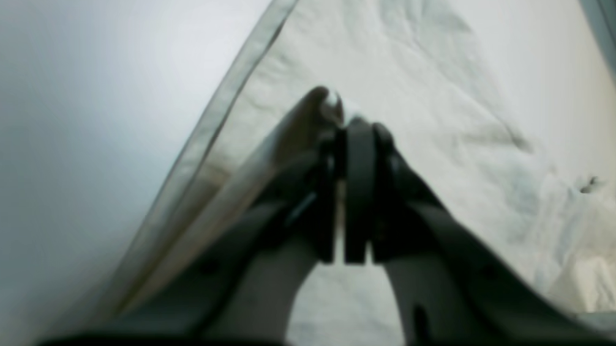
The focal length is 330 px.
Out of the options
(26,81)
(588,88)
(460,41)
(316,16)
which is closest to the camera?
(26,81)

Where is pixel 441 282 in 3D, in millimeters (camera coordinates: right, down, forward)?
(28, 23, 66)

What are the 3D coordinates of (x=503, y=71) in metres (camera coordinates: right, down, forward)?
(0.212, -0.110, 0.336)

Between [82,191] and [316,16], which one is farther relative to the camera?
[316,16]

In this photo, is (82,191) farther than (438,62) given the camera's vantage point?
No

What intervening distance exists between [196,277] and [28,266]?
5.01 inches

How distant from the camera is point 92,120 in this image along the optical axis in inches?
6.42

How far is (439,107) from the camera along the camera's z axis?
280 mm

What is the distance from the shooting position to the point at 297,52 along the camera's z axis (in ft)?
0.700

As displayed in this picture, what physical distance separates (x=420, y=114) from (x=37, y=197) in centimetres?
24.4

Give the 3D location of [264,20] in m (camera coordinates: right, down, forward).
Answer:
(-0.026, -0.094, 0.205)

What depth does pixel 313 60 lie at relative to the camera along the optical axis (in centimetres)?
22.0

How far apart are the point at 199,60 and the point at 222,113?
3.0cm

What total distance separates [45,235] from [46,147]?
0.037m

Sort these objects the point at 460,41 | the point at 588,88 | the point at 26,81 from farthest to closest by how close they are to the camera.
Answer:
the point at 588,88
the point at 460,41
the point at 26,81

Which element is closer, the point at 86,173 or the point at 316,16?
the point at 86,173

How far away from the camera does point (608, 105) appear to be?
19.56 inches

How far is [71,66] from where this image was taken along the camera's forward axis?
0.526ft

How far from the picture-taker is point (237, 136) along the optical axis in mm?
193

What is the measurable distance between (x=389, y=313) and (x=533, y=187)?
235 millimetres

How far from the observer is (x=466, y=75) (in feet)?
0.987

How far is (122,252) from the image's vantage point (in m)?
0.166

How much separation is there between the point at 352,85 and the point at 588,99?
45.6cm
